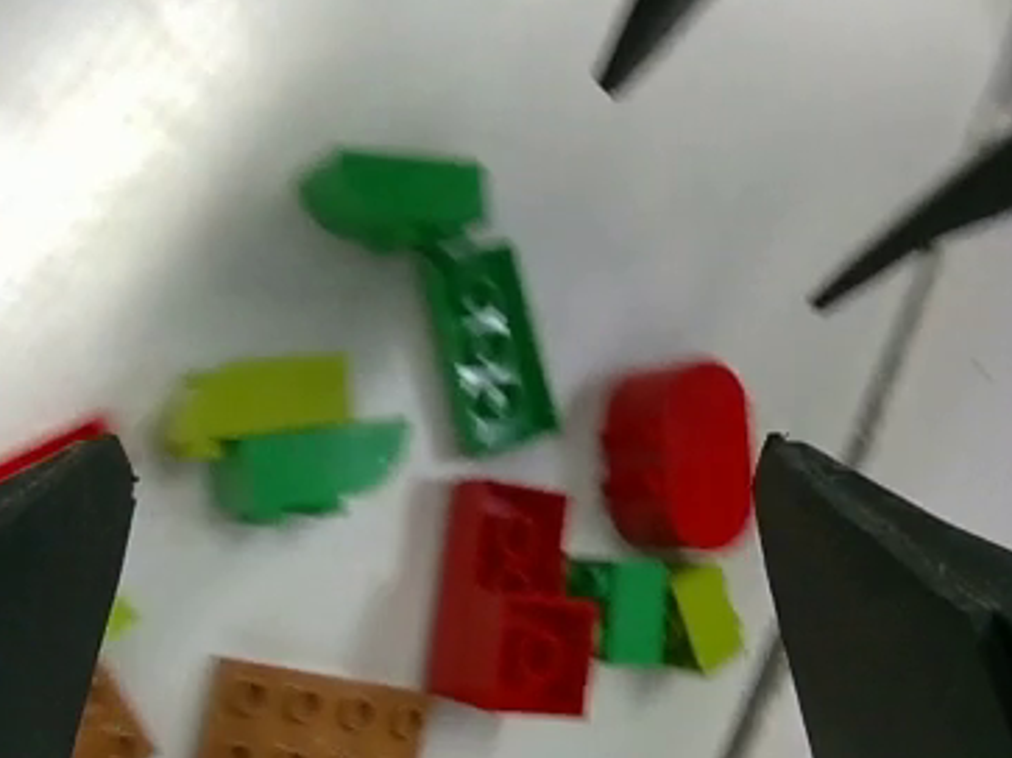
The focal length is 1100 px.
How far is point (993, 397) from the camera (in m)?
0.470
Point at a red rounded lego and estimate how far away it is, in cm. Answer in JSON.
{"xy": [678, 480], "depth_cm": 34.3}
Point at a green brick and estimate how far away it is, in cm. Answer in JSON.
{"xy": [628, 592], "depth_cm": 32.9}
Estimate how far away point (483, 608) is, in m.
0.303
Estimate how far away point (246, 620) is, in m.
0.300
